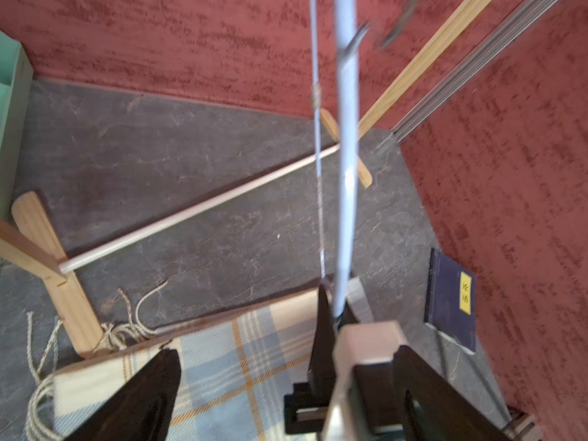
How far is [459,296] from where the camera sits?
1.979ft

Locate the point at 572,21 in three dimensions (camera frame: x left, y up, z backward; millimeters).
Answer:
(-522, 350, -485)

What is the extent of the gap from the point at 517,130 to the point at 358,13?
0.42 meters

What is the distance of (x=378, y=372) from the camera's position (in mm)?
114

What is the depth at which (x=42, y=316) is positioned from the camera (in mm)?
283

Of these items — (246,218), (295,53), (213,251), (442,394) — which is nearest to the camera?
(442,394)

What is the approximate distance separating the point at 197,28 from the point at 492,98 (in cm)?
65.4

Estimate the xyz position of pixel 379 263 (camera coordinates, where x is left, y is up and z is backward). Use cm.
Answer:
(-18.3, -8.7, -54.7)

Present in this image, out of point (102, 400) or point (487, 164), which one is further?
point (487, 164)

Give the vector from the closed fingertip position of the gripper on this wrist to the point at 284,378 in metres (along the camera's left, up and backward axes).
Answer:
(0.010, -0.164, -0.265)

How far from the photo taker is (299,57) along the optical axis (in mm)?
498

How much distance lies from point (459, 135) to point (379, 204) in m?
0.28

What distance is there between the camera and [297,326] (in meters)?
0.40

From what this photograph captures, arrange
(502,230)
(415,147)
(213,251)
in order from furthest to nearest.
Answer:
1. (415,147)
2. (502,230)
3. (213,251)

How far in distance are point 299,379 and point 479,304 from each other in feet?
1.75

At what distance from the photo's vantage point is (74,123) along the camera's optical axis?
0.38 metres

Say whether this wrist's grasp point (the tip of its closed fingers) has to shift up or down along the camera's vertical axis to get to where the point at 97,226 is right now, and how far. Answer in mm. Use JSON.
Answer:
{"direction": "up", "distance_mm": 42}

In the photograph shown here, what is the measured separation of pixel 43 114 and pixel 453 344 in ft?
2.81

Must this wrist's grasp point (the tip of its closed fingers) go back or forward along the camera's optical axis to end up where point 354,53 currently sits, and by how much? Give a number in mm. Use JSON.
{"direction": "forward", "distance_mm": 31}

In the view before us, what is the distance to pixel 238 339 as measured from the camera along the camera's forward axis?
0.35 metres

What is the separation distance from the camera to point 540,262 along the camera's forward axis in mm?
541

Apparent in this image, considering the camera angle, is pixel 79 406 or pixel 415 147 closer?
pixel 79 406

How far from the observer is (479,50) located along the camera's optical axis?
59.1 centimetres

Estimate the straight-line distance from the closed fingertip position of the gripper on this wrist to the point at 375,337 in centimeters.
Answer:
5.5

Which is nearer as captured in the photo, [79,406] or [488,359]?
[79,406]

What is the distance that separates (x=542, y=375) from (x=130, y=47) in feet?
3.27

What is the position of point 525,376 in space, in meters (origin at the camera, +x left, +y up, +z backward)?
(-0.512, -0.324, -0.572)
